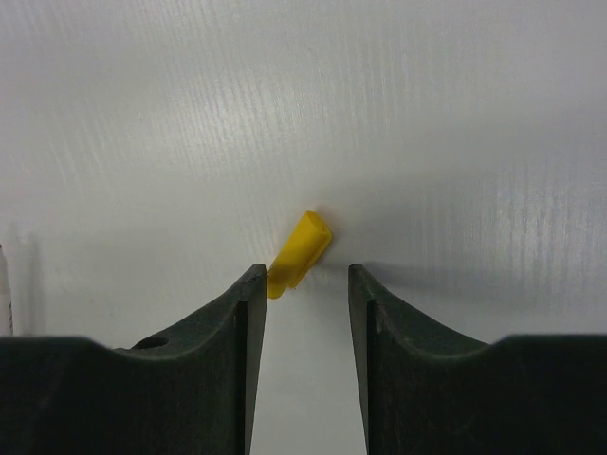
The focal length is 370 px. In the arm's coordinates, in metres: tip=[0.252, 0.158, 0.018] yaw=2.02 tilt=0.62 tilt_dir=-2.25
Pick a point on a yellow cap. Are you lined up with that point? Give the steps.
Yellow cap: at (300, 252)
Where the gripper would land, going straight down: (308, 269)
Error right in the image ≈ -0.002 m
Error up in the image ≈ 0.009 m
Image right, in the arm's axes = (cos(yaw), sin(yaw)) = (cos(2.02), sin(2.02)) = (-0.434, 0.901)
Image up, in the arm's axes = (-sin(yaw), cos(yaw)) = (-0.901, -0.434)
Move = error right × image right + error up × image up = -0.002 × (-0.434, 0.901) + 0.009 × (-0.901, -0.434) = (-0.007, -0.006) m
Goal = tip + move = (0.252, 0.158) + (-0.007, -0.006) = (0.245, 0.152) m
Distance to move = √((-0.007)² + (-0.006)²) = 0.009 m
Lined up (within 0.02 m)? 0.009 < 0.02, so yes
